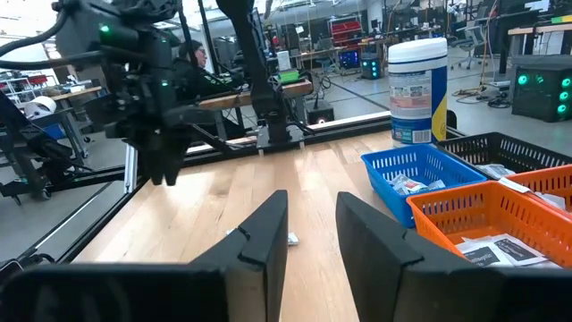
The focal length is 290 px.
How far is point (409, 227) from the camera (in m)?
0.379
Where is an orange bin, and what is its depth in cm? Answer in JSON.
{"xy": [477, 210], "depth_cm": 36.3}
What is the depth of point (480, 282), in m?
0.038
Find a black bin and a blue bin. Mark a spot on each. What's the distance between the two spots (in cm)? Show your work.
Black bin: pixel (489, 148), depth: about 50.5 cm
Blue bin: pixel (417, 161), depth: about 50.4 cm
Offset in the image plane: about 12.9 cm
Depth offset = 50.5 - 50.4 = 0.1 cm
Distance = sqrt(offset in the image plane^2 + depth offset^2) = sqrt(12.9^2 + 0.1^2) = 12.9 cm
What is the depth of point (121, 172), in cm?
73.7
